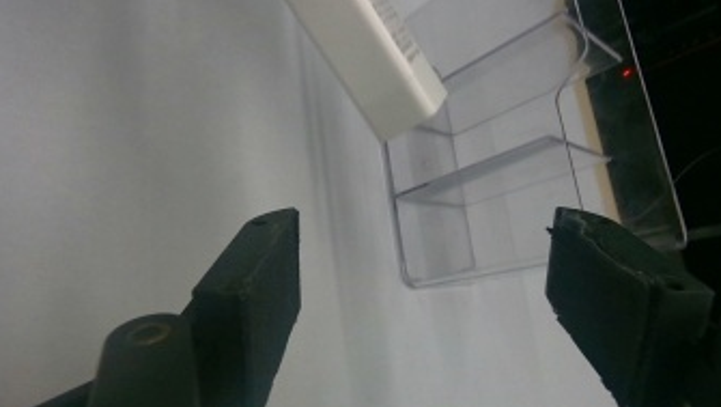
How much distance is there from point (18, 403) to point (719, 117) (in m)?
1.73

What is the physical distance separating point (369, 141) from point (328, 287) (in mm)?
74

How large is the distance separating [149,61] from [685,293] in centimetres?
16.4

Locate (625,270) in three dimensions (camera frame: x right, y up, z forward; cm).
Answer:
(4.1, -1.0, 7.1)

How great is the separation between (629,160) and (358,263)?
12.1cm

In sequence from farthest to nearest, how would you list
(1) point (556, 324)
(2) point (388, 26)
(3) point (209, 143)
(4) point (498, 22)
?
(1) point (556, 324) → (4) point (498, 22) → (3) point (209, 143) → (2) point (388, 26)

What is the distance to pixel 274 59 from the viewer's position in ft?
0.65

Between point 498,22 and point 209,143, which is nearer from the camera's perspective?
point 209,143

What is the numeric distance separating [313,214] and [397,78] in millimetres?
80

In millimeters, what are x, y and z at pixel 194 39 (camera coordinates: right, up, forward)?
(-61, 60, 176)

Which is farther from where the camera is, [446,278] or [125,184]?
[446,278]

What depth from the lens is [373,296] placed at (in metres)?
0.19

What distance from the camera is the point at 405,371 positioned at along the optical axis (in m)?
0.19

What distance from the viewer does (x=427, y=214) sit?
20.4 cm

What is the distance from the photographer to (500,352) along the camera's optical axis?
0.763 ft

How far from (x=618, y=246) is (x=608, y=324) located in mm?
13

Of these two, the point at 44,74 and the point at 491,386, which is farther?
the point at 491,386

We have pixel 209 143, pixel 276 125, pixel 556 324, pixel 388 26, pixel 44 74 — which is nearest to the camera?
pixel 388 26

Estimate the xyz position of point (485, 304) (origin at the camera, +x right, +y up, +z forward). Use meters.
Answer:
(0.064, -0.052, 0.236)

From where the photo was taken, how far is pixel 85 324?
12.7cm

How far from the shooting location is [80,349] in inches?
4.91

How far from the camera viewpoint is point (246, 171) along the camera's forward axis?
0.567ft

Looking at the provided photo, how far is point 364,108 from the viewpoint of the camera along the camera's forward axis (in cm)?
12.6
